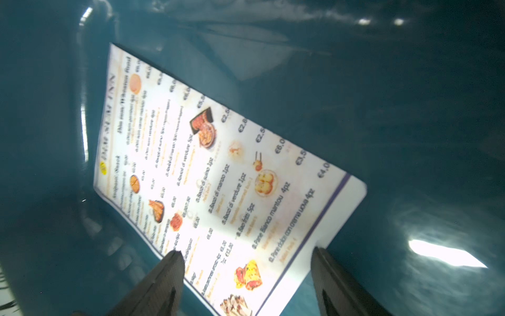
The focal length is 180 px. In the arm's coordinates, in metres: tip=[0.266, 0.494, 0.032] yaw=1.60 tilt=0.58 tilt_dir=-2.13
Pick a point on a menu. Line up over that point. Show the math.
Menu: pixel (221, 193)
Going straight down, the gripper lands at: (260, 242)
Error right in the image ≈ -0.026 m
Error up in the image ≈ 0.026 m
Image right, in the arm's axes = (cos(yaw), sin(yaw)) = (cos(1.60), sin(1.60)) = (-0.029, 1.000)
Image up, in the arm's axes = (-sin(yaw), cos(yaw)) = (-1.000, -0.029)
Move = error right × image right + error up × image up = -0.026 × (-0.029, 1.000) + 0.026 × (-1.000, -0.029) = (-0.025, -0.027) m
Target = tip + move = (0.266, 0.494) + (-0.025, -0.027) = (0.241, 0.467) m
Distance to move = √((-0.025)² + (-0.027)²) = 0.037 m
Lined up to begin with (within 0.02 m)? 0.037 ≥ 0.02, so no
